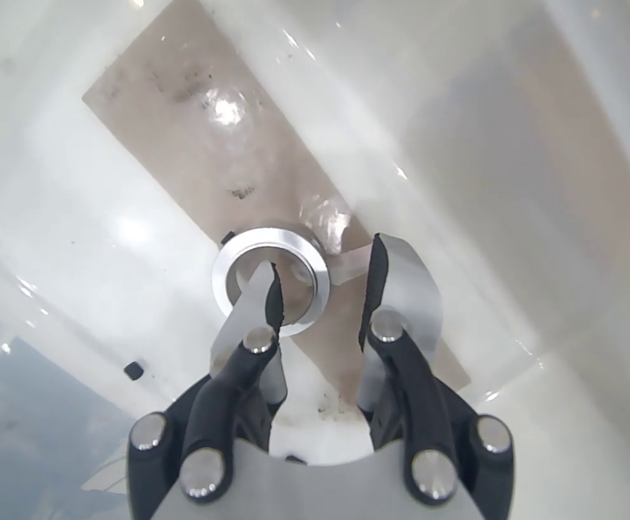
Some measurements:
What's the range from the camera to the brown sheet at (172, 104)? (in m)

0.118m

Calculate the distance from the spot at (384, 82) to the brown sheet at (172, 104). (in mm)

81mm

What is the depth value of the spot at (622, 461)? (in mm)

179mm

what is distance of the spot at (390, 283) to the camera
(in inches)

3.7in

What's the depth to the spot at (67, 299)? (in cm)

14.7cm

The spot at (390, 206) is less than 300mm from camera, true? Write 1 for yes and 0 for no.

1

